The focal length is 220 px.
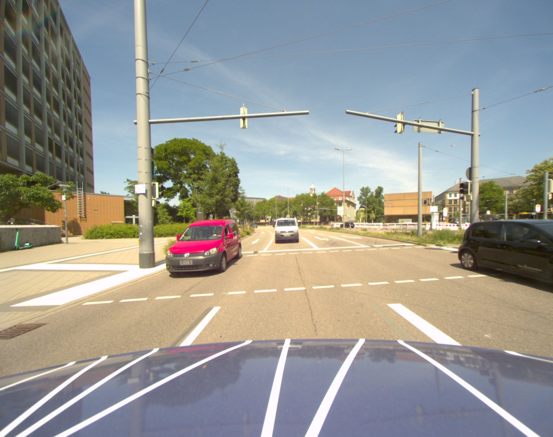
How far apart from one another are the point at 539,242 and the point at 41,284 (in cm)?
1355

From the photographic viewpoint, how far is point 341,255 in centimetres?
1035

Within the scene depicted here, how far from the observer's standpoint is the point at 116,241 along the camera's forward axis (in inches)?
823

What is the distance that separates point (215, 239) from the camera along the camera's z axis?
803 centimetres

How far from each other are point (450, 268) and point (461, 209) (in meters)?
28.5

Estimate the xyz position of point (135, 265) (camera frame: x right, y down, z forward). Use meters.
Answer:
(-5.83, 1.97, 9.37)

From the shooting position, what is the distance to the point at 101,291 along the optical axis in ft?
19.8

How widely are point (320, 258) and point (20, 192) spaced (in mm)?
28574

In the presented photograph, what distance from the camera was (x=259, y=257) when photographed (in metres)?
11.0

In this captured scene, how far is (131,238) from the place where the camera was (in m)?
23.2

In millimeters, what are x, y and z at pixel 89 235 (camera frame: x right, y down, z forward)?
(-17732, 1644, 21927)

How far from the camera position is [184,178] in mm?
46555

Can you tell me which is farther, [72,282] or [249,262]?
[249,262]

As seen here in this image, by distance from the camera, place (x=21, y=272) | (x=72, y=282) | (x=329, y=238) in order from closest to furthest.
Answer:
(x=72, y=282) < (x=21, y=272) < (x=329, y=238)

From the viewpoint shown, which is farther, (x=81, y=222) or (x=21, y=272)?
(x=81, y=222)

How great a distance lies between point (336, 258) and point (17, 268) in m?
12.2

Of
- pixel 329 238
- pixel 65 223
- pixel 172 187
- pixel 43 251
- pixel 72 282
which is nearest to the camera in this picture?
pixel 72 282

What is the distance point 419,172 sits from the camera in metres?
15.7

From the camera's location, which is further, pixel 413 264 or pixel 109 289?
pixel 413 264

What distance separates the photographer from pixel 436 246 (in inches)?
457

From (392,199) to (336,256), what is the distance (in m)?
43.7

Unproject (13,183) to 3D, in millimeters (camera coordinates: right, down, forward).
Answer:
(-23506, -3059, 21308)

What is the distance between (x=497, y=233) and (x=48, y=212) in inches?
1455
